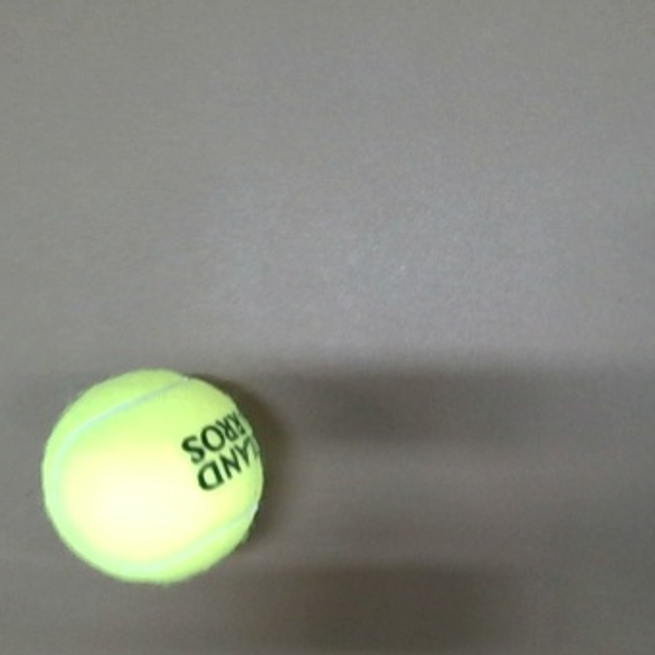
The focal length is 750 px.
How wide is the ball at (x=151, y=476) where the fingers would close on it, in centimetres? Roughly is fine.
6 centimetres
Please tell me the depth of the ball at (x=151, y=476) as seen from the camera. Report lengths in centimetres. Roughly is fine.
20 centimetres
